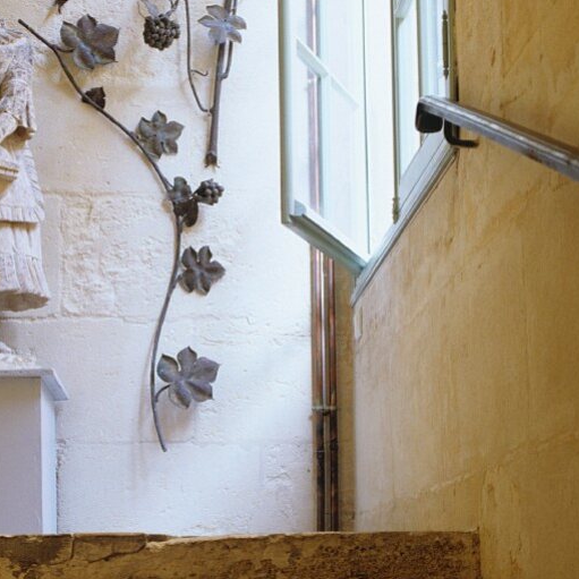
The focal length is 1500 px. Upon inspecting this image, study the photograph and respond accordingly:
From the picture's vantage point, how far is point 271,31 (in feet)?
17.3

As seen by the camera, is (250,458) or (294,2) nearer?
(294,2)

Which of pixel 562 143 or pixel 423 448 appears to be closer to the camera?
pixel 562 143

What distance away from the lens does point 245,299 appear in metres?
5.15

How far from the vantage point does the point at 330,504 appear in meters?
4.97

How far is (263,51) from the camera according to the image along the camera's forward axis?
17.3 feet

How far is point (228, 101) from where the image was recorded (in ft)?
17.2

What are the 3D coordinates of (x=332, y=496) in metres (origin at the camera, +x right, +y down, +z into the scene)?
(0.14, 0.69, 4.99)

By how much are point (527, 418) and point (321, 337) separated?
115 inches

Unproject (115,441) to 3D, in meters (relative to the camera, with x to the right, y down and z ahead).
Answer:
(-0.58, 0.51, 5.01)

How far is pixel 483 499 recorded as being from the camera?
2.48 metres

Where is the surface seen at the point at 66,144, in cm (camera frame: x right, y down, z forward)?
(-77, -50, 516)

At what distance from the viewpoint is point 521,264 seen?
7.26 feet

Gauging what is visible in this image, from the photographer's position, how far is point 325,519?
497cm

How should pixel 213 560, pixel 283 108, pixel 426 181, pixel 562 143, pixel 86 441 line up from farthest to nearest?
pixel 86 441 > pixel 283 108 > pixel 426 181 > pixel 213 560 > pixel 562 143

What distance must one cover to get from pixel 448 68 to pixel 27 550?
115 cm

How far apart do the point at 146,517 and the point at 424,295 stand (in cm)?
221

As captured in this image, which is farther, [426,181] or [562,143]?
[426,181]

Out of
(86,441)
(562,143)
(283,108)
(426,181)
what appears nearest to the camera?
(562,143)

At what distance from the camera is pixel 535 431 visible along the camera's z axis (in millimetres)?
2129

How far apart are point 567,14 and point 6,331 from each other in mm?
3304

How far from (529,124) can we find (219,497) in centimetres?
300

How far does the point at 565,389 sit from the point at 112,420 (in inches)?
126
